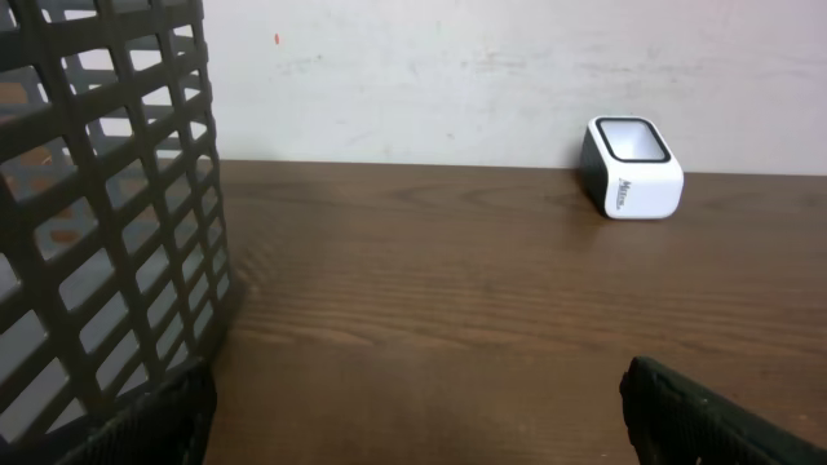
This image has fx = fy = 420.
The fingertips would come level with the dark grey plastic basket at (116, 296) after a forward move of 9.0 centimeters.
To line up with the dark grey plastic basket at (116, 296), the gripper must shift left.
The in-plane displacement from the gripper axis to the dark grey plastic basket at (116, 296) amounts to 14.0 centimeters to the left and 4.0 centimeters down.
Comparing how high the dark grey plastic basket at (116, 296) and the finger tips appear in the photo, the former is higher.
